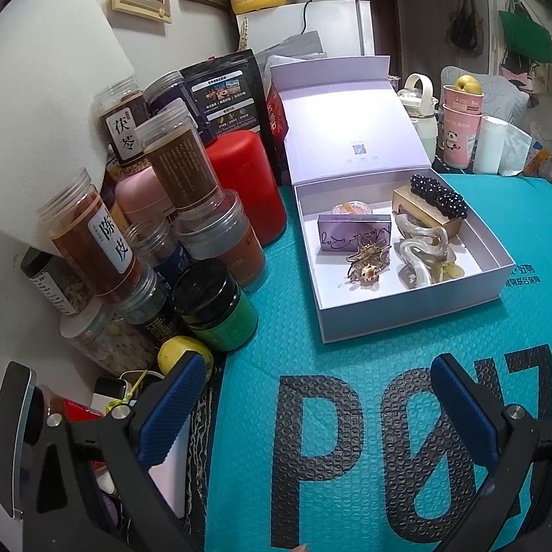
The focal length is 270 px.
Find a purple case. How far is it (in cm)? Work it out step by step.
Location: (340, 231)
Edges: (319, 233), (390, 233)
Apparent size = 390 - 319 = 71 px
Real size ≈ 8.7 cm
Depth = focal length * real size / apparent size = 270 * 8.7 / 71 = 33.1 cm
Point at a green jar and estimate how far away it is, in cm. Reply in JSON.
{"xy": [209, 299], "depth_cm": 23.3}
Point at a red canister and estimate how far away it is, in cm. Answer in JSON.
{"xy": [241, 165], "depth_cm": 29.8}
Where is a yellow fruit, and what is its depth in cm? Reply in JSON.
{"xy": [466, 83], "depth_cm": 36.1}
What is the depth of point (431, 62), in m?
2.10
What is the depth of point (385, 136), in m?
0.39
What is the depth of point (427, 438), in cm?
19.6
